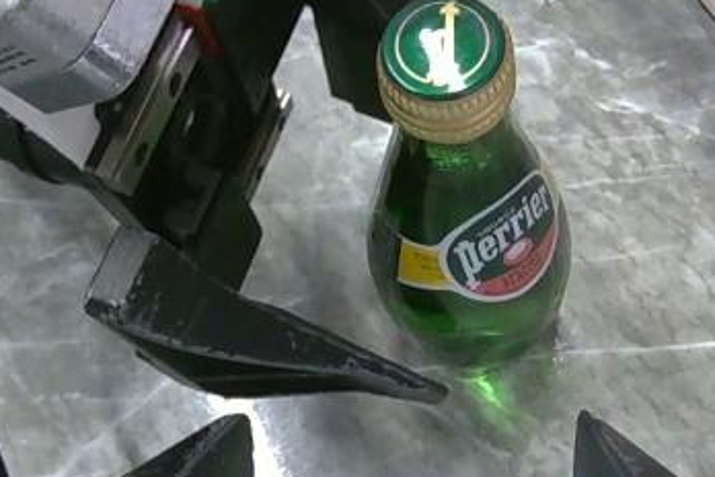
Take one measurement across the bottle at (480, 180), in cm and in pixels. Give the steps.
True span ≈ 4.6 cm
Opposite edges: (381, 180), (553, 180)
Span in the image = 553 - 381 = 172 px
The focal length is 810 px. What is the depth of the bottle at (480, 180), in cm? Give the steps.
Depth = focal length × true span / span in the image = 810 × 4.6 / 172 = 21.7 cm
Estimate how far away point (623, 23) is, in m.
0.37
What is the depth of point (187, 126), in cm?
22.8
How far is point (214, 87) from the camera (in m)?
0.23
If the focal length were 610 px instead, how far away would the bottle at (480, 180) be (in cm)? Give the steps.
Depth = focal length × true span / span in the image = 610 × 4.6 / 172 = 16.3 cm
